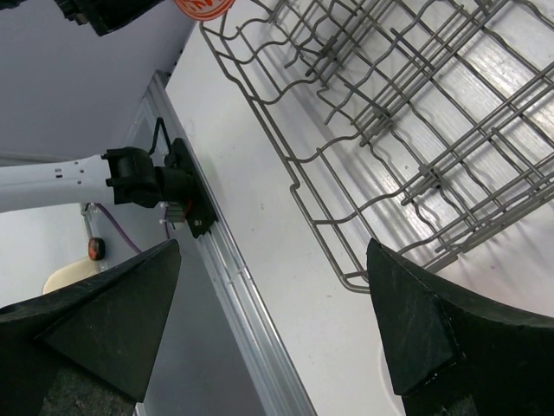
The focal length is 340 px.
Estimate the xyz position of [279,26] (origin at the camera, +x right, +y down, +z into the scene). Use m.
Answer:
(-0.007, -0.255, 0.482)

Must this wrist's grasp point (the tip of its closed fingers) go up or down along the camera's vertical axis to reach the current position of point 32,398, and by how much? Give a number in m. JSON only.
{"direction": "down", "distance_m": 0.020}

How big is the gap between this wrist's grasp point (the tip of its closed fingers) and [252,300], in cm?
38.9

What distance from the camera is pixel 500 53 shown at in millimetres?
295

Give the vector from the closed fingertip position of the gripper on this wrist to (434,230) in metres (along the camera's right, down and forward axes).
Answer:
(0.152, 0.005, 0.180)

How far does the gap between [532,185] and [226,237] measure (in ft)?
1.378

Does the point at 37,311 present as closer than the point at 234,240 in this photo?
Yes

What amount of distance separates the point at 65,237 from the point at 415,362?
2072mm

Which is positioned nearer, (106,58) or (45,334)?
(45,334)

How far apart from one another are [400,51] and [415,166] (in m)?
0.125

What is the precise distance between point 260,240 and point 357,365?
0.214 m

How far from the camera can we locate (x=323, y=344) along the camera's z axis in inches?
16.67

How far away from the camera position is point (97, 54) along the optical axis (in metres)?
0.661

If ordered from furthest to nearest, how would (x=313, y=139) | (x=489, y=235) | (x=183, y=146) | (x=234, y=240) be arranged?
(x=183, y=146), (x=234, y=240), (x=313, y=139), (x=489, y=235)

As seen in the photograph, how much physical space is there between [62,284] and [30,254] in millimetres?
373

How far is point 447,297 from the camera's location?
8.4 cm

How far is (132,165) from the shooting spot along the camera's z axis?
52.6 cm

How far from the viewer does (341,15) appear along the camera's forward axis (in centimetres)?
41.0

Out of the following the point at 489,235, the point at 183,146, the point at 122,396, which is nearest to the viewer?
the point at 122,396

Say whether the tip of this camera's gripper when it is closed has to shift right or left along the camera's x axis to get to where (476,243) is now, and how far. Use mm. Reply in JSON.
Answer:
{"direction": "right", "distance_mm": 179}

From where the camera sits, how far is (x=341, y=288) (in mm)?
406

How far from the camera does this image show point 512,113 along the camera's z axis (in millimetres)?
288

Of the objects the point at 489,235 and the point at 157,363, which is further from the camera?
the point at 157,363

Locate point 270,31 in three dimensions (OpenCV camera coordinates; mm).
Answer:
(-20, -256, 497)

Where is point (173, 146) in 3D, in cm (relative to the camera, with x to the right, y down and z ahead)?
(-21.5, -11.5, 66.2)

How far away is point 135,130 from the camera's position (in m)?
0.817

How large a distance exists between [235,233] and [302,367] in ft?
0.722
